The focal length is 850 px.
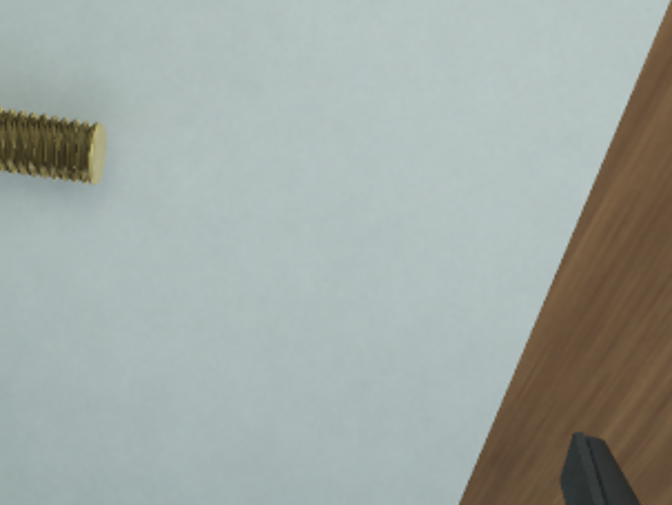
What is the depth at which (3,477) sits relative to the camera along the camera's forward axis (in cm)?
32.7

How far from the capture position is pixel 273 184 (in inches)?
9.29

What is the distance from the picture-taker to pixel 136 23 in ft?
0.682

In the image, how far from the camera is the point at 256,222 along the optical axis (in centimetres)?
24.4

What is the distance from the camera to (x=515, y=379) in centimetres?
28.4
